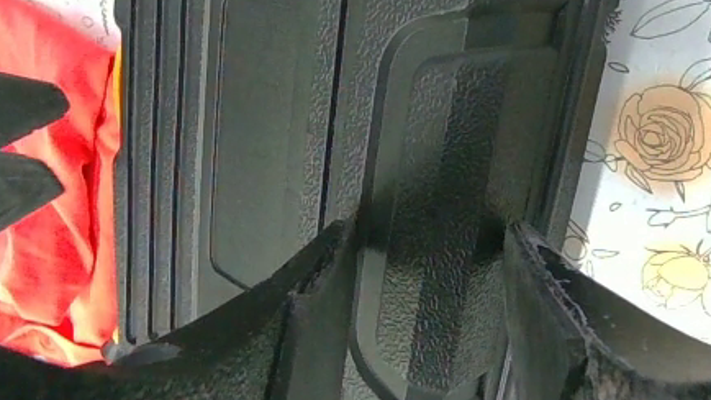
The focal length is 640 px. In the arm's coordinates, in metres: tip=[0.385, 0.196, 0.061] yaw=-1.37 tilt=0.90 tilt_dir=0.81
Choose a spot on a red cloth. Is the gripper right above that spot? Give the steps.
Red cloth: at (40, 281)
Where the gripper would land: (430, 233)
Error right in the picture ≈ -0.262 m
Error up in the picture ≈ -0.077 m
Picture right, in the arm's axes = (cos(yaw), sin(yaw)) = (cos(-1.37), sin(-1.37)) = (0.199, -0.980)
Picture up, in the arm's axes = (-sin(yaw), cos(yaw)) = (0.980, 0.199)
Move = error right * picture right + error up * picture up = -0.262 * (0.199, -0.980) + (-0.077) * (0.980, 0.199) = (-0.128, 0.241) m
New position = tip + move = (0.385, 0.196) + (-0.128, 0.241) = (0.257, 0.437) m
Length of the move = sqrt((-0.128)^2 + 0.241^2) = 0.273 m
Lined up (within 0.02 m)? 0.273 >= 0.02, so no
